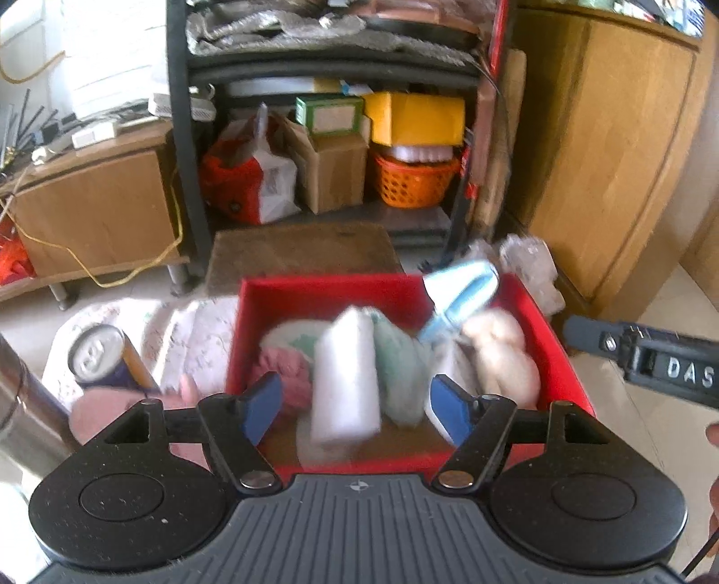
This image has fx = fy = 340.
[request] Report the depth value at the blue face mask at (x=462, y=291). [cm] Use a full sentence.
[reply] The depth of the blue face mask at (x=462, y=291) is 30.7 centimetres.
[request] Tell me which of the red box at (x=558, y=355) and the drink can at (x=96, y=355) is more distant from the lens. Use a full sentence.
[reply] Between the drink can at (x=96, y=355) and the red box at (x=558, y=355), the one that lies farther from the camera is the red box.
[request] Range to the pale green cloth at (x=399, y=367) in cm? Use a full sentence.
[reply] The estimated depth of the pale green cloth at (x=399, y=367) from the camera is 27.6 centimetres.
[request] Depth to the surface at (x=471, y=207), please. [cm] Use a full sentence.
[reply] Along the camera's viewing axis, the surface at (x=471, y=207) is 71.9 centimetres out.
